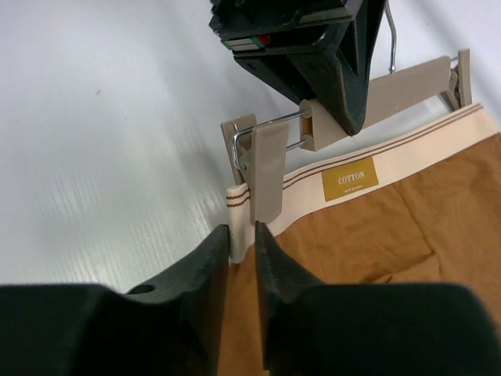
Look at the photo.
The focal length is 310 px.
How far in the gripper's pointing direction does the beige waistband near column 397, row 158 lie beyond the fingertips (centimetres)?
11.2
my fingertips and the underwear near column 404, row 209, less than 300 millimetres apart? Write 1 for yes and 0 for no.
1
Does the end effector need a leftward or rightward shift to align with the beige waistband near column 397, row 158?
right
